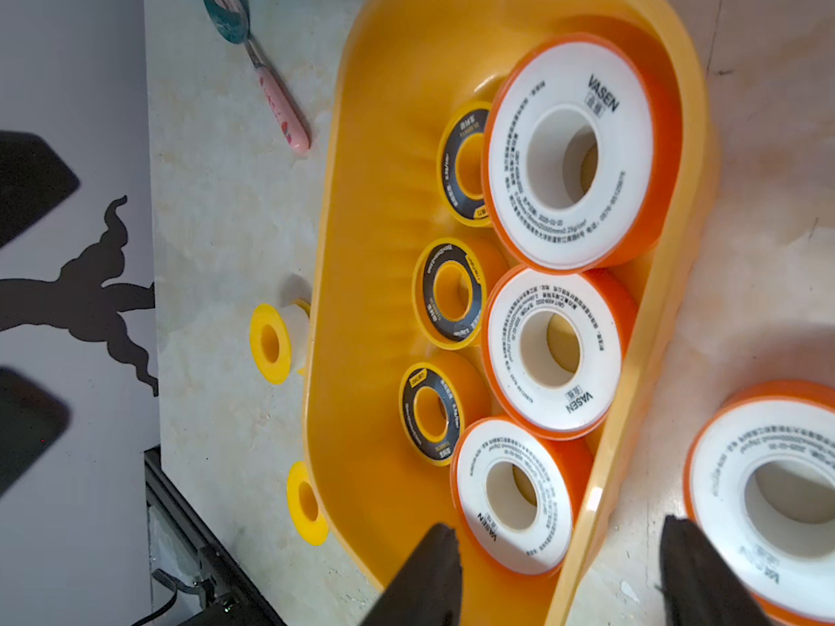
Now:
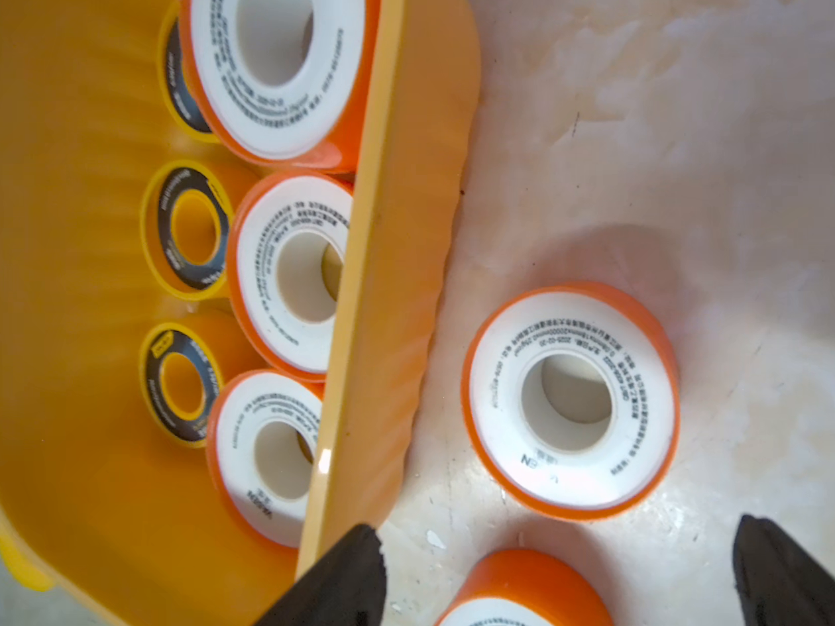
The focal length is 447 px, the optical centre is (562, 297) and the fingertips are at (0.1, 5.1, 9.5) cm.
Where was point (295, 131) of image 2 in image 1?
[571, 247]
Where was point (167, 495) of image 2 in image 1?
[412, 497]
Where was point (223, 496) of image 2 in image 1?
[459, 512]
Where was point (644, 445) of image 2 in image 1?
out of view
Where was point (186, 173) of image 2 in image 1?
[449, 247]
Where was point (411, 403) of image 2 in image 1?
[625, 469]
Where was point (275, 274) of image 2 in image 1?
[518, 341]
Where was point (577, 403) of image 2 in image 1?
[789, 496]
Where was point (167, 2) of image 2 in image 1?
[449, 116]
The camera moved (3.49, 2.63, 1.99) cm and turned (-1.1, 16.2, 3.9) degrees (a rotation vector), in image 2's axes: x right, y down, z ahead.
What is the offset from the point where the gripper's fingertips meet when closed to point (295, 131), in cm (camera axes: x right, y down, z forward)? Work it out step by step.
Same point in image 1: (571, 247)
Lens distortion: small
With the camera's turn undone = (571, 247) rotated by (1.1, -16.2, -3.9) degrees = (438, 240)
Disparity in x = 438 - 295 = 143 px
Pixels from centre = 438 - 562 = -124 px
Depth = (focal length · move right - pixels from centre · move ahead) / disparity = (447 · 3.49 - (-124) · 1.99) / 143 = (1560.03 - (-246.76)) / 143 = 1806.79 / 143 = 12.6 cm
Right of the camera ≈ -7.5 cm
Down from the camera ≈ -4.4 cm
Offset = (right, down, depth) - fingertips = (-7.5, -4.4, 12.6) - (0.1, 5.1, 9.5) = (-7.6, -9.5, 3.1) cm
Would closing now pinch that exact spot? no
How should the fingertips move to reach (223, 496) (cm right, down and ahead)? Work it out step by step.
Same point in image 1: (459, 512)
Lens distortion: small
With the camera's turn undone = (459, 512) rotated by (1.1, -16.2, -3.9) degrees = (331, 536)
Disparity in x = 331 - 223 = 108 px
Pixels from centre = 331 - 562 = -231 px
Depth = (focal length · move right - pixels from centre · move ahead) / disparity = (447 · 3.49 - (-231) · 1.99) / 108 = (1560.03 - (-459.69)) / 108 = 2019.72 / 108 = 18.7 cm
Right of the camera ≈ -14.2 cm
Down from the camera ≈ 7.8 cm
Offset = (right, down, depth) - fingertips = (-14.2, 7.8, 18.7) - (0.1, 5.1, 9.5) = (-14.3, 2.7, 9.2) cm
Would closing now pinch that exact spot? no
